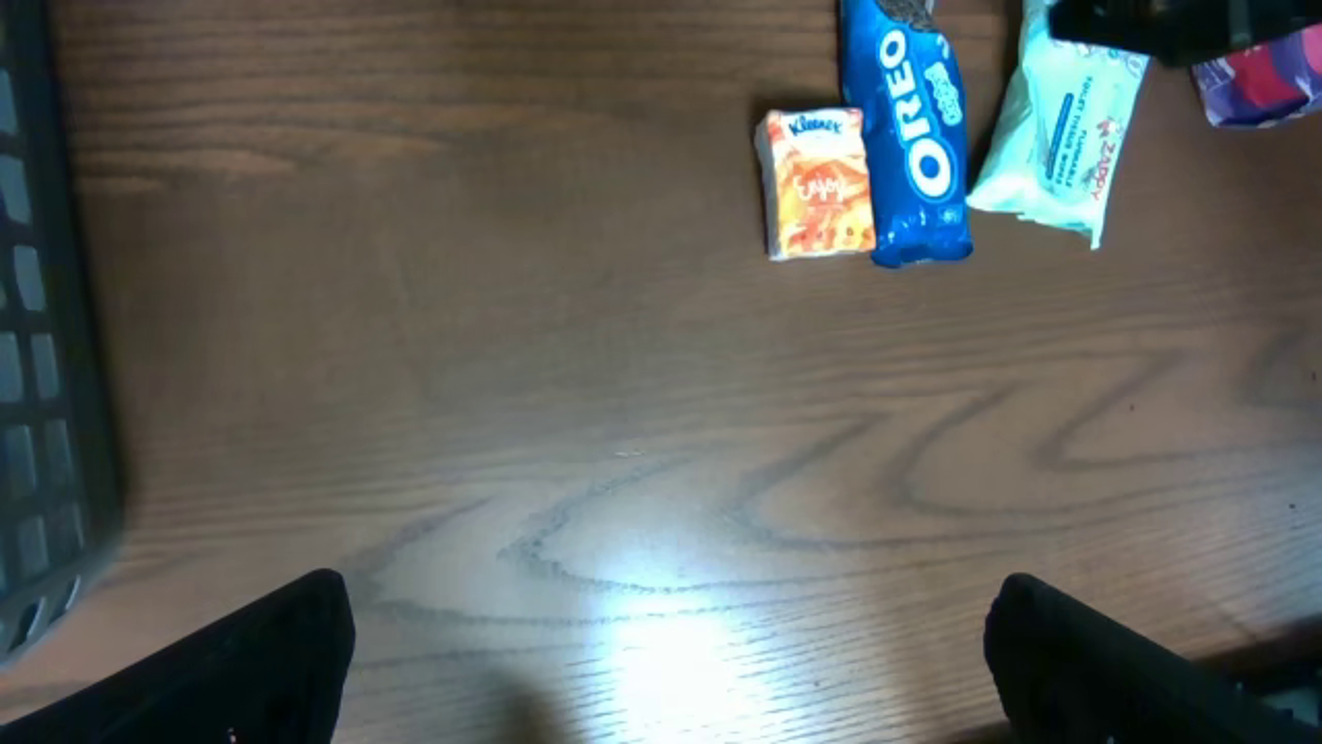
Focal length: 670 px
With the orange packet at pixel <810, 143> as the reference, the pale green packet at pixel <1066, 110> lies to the right in the picture.
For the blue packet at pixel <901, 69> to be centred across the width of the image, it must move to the left.
